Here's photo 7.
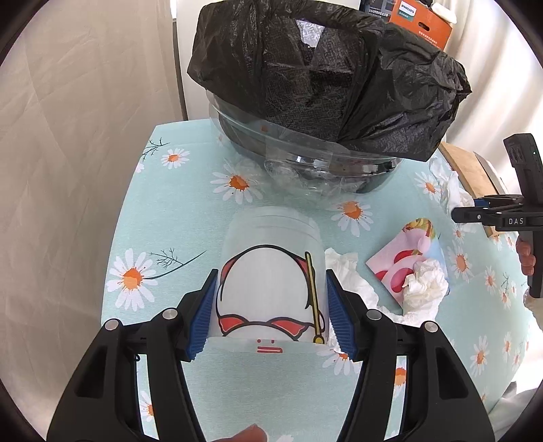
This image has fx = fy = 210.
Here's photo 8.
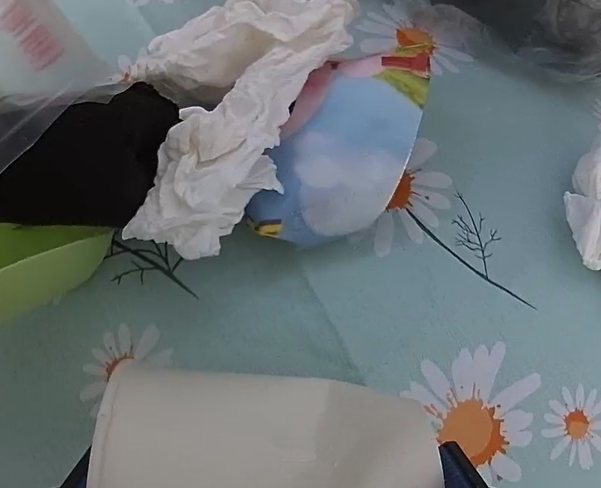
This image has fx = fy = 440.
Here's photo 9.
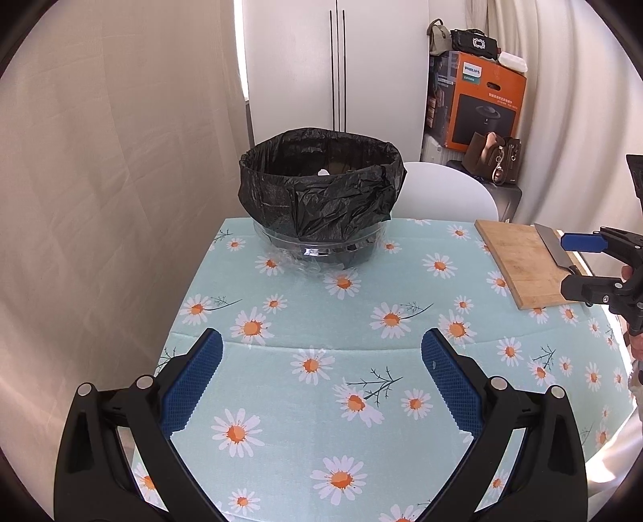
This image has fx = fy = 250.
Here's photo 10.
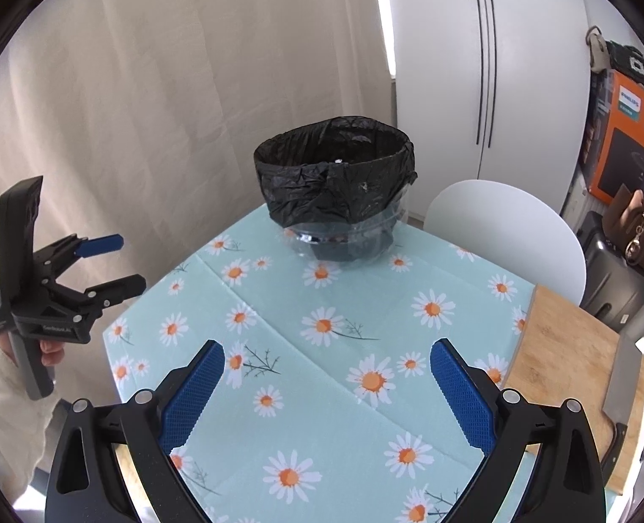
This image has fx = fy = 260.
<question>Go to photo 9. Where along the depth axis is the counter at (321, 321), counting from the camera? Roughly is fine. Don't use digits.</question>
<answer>Thirty-five centimetres.</answer>
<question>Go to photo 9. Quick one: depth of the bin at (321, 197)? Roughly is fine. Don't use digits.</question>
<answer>Twenty-six centimetres.</answer>
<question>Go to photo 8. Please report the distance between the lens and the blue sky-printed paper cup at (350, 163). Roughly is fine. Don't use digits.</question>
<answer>Fifteen centimetres.</answer>
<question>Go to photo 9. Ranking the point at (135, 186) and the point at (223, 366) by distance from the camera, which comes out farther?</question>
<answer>The point at (135, 186).</answer>
